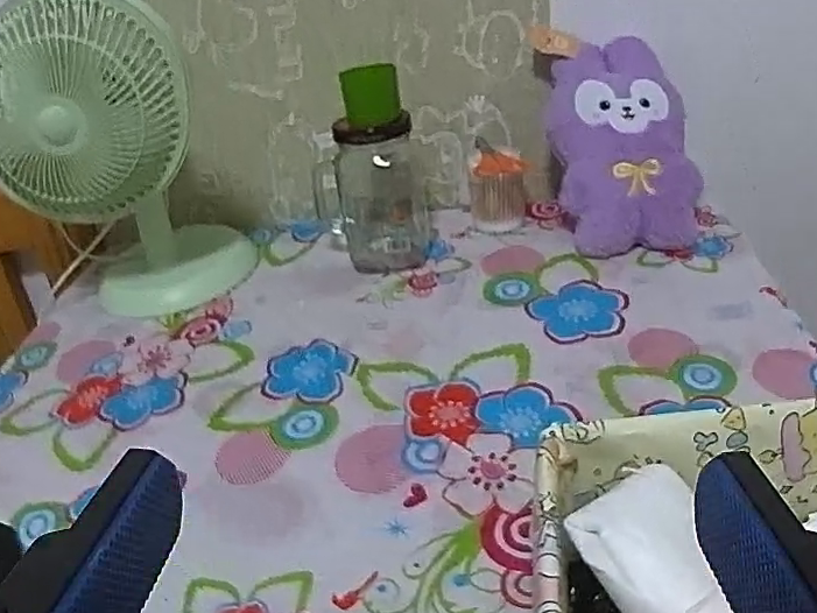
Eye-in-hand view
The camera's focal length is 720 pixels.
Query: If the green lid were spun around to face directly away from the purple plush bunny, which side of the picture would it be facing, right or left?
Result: left
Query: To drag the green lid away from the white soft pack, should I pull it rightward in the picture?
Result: no
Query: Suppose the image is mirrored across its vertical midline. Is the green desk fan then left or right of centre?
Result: right
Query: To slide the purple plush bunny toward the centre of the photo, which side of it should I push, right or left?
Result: right
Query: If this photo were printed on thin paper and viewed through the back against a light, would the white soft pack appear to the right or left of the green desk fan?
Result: left
